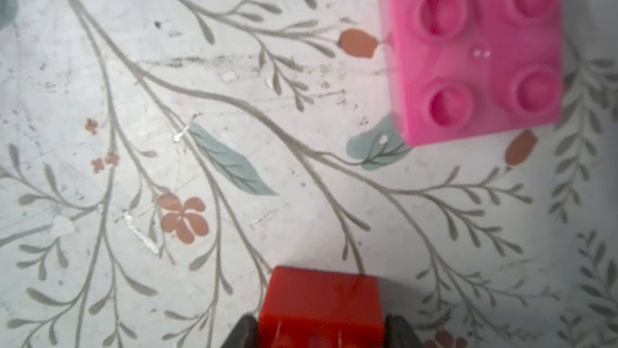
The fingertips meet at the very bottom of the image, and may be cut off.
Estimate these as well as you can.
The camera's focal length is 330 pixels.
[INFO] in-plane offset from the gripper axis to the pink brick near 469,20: right: 2.8 centimetres, up: 7.9 centimetres
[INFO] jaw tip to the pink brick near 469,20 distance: 8.4 centimetres
